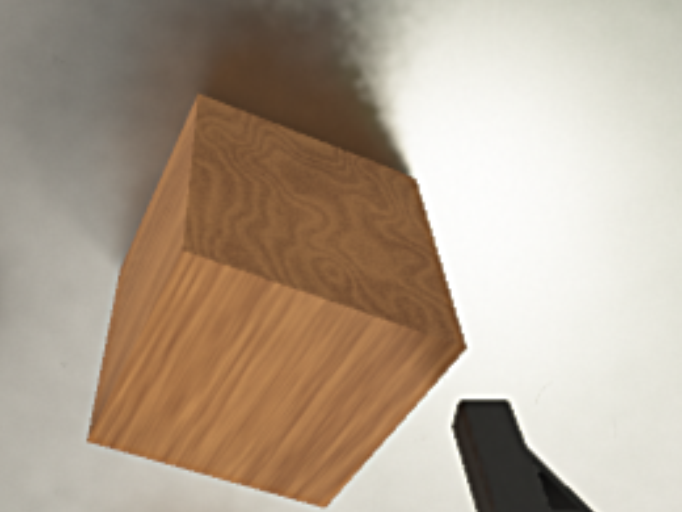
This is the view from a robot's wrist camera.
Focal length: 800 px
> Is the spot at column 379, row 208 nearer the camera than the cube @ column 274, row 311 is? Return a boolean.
false
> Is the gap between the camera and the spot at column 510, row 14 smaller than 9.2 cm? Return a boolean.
false
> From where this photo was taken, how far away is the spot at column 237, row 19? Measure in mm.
150 mm
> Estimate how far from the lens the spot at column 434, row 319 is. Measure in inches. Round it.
5 in
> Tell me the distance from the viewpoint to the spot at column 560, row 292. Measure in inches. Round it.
8 in
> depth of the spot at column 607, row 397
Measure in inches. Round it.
9 in
